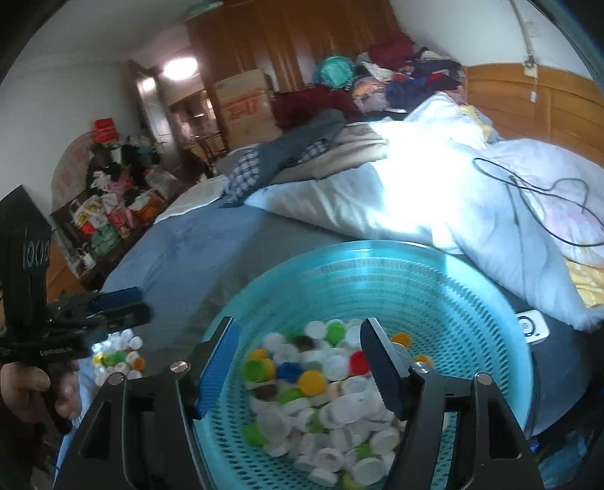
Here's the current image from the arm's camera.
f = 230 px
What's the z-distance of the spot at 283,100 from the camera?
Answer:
Approximately 1.46 m.
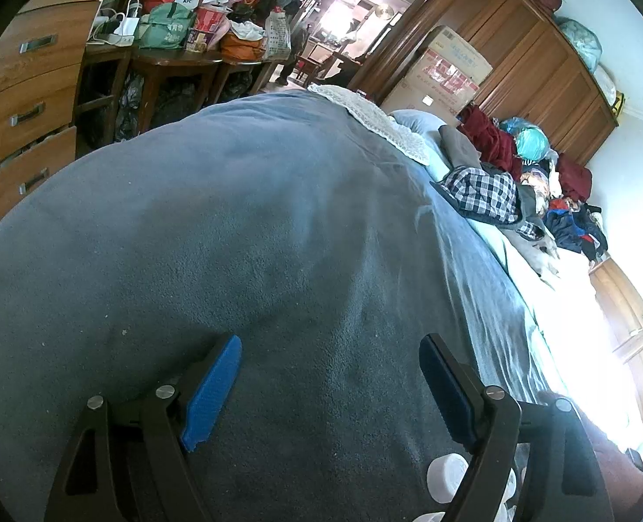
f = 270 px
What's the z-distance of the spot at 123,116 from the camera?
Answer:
Approximately 0.62 m.
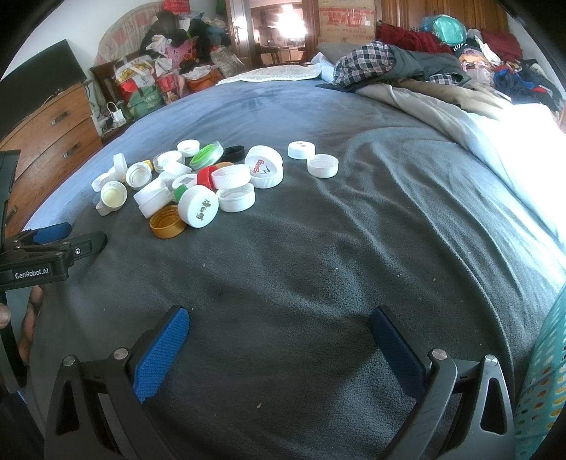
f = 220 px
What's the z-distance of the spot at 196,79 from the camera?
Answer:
Approximately 1.10 m.
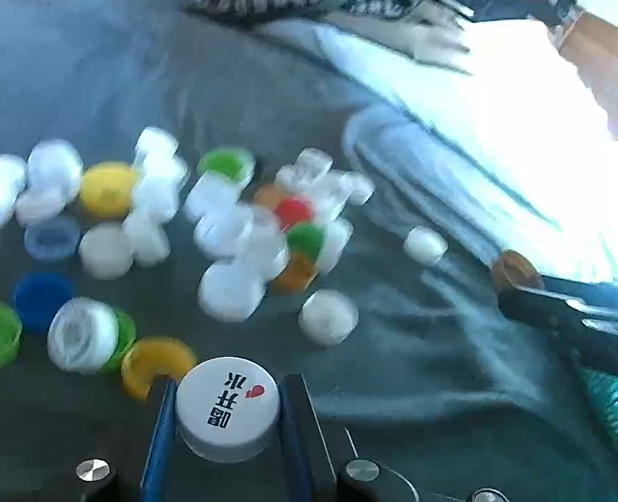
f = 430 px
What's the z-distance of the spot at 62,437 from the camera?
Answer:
Approximately 0.14 m.
